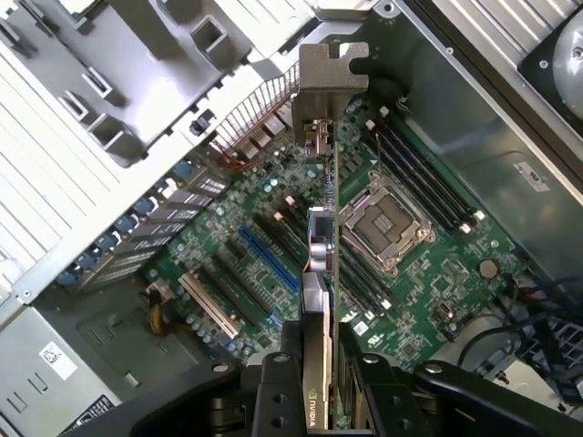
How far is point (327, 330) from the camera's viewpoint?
143mm

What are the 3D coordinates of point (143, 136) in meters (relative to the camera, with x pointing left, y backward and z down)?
(0.169, -0.406, -0.098)

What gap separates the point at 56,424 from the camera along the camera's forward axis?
249 mm

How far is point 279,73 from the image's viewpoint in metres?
0.252

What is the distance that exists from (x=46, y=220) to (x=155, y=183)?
25.7cm

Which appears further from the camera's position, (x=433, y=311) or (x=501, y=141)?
(x=433, y=311)

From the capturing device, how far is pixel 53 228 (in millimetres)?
413

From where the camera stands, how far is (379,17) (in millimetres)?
247

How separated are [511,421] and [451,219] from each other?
0.324 m

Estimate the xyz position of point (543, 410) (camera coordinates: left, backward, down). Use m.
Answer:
(-0.061, -0.087, 0.046)

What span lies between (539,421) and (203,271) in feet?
1.122

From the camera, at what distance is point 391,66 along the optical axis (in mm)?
326

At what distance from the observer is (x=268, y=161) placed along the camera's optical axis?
15.19 inches

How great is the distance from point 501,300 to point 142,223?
1.223ft

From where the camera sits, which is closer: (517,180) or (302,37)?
(302,37)

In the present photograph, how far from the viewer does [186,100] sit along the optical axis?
406 millimetres

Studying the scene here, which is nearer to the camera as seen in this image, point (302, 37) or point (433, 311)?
point (302, 37)
